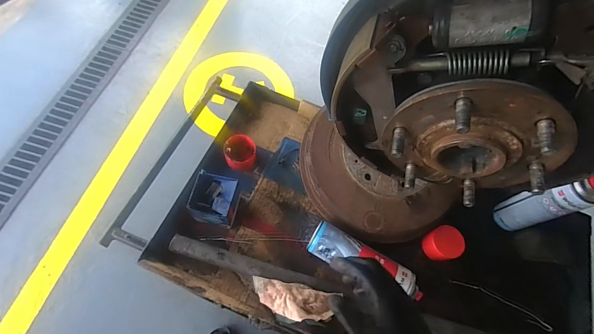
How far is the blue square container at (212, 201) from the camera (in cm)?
60.9
